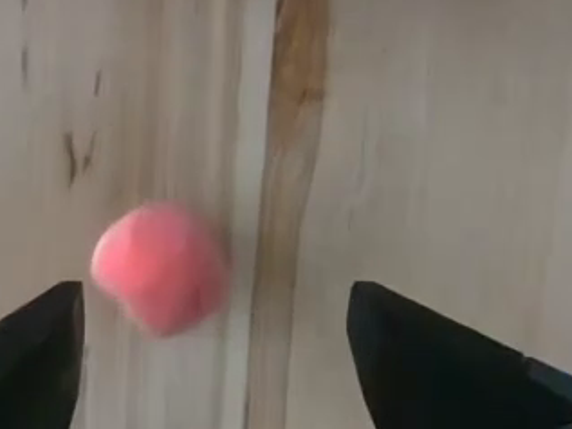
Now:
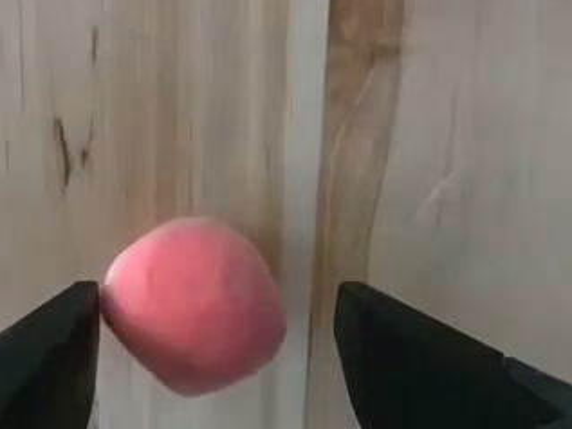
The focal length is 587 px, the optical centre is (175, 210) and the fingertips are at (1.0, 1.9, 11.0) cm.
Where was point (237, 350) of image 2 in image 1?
[195, 301]
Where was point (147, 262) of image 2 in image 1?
[130, 238]
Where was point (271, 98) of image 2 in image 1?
[227, 123]
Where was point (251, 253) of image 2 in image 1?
[208, 235]
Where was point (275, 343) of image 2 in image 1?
[223, 300]
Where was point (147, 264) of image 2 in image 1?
[130, 239]
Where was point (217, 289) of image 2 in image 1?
[179, 261]
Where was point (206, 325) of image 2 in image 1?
[171, 286]
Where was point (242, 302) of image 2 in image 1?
[199, 268]
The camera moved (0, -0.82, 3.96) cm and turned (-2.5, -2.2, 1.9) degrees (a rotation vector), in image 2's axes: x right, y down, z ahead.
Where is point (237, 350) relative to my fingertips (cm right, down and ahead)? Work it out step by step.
Same point in image 1: (195, 301)
Lens distortion: small
Corrected for the turn = (195, 301) rotated by (2.5, 2.2, -1.9) degrees = (220, 274)
Disparity in y = 274 − 350 = -76 px
Pixels from centre = 274 − 210 = 64 px
Depth = (focal length × move down − pixels from centre × move ahead) ÷ disparity = (587 × (-0.82) − 64 × 3.96) ÷ (-76) = (-481.34 − 253.44) ÷ (-76) = -734.78 ÷ (-76) = 9.7 cm
Right of the camera = (x − centre x) × depth ÷ focal length = (237 − 175) × 9.7 ÷ 587 = 1.0 cm
Down from the camera = (y − centre y) × depth ÷ focal length = (350 − 210) × 9.7 ÷ 587 = 2.3 cm
From the fingertips = (right, down, depth) − fingertips = (1.0, 2.3, 9.7) − (1.0, 1.9, 11.0) = (0.0, 0.4, -1.3) cm
Would closing now pinch that exact spot? yes
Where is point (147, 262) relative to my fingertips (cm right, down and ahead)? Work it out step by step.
Same point in image 1: (130, 238)
Lens distortion: small
Corrected for the turn = (130, 238) rotated by (2.5, 2.2, -1.9) degrees = (153, 213)
Disparity in y = 213 − 262 = -49 px
Pixels from centre = 213 − 210 = 3 px
Depth = (focal length × move down − pixels from centre × move ahead) ÷ disparity = (587 × (-0.82) − 3 × 3.96) ÷ (-49) = (-481.34 − 11.88) ÷ (-49) = -493.22 ÷ (-49) = 10.1 cm
Right of the camera = (x − centre x) × depth ÷ focal length = (147 − 175) × 10.1 ÷ 587 = -0.5 cm
Down from the camera = (y − centre y) × depth ÷ focal length = (262 − 210) × 10.1 ÷ 587 = 0.9 cm
From the fingertips = (right, down, depth) − fingertips = (-0.5, 0.9, 10.1) − (1.0, 1.9, 11.0) = (-1.5, -1.0, -0.9) cm
Would closing now pinch that exact spot? maybe
